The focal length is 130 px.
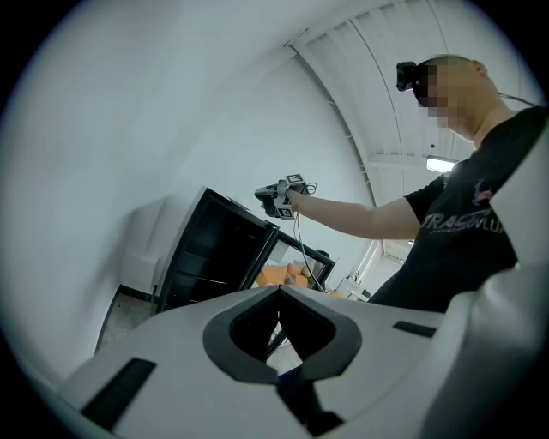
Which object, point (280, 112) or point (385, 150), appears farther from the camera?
point (385, 150)

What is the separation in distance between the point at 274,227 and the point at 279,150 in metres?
0.814

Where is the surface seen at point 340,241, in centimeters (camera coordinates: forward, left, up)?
(215.0, -115.3, -36.8)

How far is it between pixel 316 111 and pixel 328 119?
24.5cm

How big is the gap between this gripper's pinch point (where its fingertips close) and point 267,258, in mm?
465

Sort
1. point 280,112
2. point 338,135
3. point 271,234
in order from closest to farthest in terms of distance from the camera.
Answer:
1. point 271,234
2. point 280,112
3. point 338,135

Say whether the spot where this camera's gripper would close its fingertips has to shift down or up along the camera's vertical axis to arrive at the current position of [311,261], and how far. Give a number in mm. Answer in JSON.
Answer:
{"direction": "down", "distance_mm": 143}

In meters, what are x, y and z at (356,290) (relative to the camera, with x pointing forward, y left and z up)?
(2.660, -1.997, -1.717)

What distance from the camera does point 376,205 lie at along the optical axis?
2542 mm

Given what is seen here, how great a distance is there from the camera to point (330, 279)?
2.407 meters

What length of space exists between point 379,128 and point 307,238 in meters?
1.832

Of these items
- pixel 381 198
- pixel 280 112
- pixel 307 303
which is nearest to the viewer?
pixel 307 303

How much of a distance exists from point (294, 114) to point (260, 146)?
0.547 metres

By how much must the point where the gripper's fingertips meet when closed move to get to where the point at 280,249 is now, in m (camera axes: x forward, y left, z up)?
(0.472, -0.018, -0.077)

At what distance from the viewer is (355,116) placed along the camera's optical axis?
1.312 meters

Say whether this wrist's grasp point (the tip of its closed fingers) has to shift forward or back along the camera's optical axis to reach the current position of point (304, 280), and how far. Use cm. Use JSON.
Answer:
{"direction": "forward", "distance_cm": 47.8}

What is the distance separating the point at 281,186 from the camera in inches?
16.68

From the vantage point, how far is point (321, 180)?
1.458 metres

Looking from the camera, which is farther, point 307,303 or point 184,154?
point 184,154

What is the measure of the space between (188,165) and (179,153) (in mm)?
95

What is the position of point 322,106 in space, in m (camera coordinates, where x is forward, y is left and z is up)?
(1.209, -0.563, 1.377)

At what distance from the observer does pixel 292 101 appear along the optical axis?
997mm

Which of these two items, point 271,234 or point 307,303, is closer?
point 307,303

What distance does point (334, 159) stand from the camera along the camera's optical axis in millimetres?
1507

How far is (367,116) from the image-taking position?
120.9 centimetres

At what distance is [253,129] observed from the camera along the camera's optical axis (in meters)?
0.888

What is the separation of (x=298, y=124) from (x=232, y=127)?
0.689m
